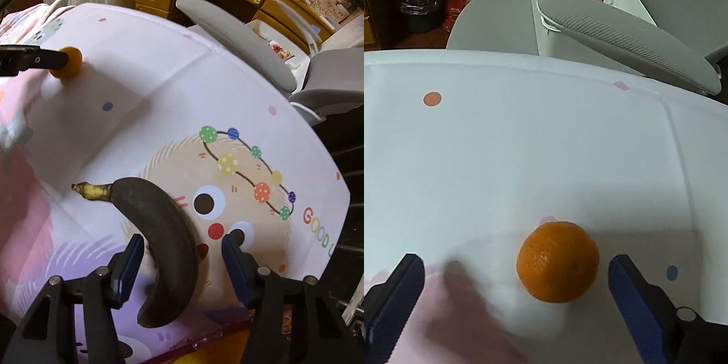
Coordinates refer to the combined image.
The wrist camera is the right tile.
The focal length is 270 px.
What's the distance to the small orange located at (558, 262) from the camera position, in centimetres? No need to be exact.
11 centimetres

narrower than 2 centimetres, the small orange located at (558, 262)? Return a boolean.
False

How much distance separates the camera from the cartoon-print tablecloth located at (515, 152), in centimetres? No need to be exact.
17 centimetres

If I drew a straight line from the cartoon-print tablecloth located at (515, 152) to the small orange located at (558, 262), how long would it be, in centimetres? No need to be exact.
8 centimetres

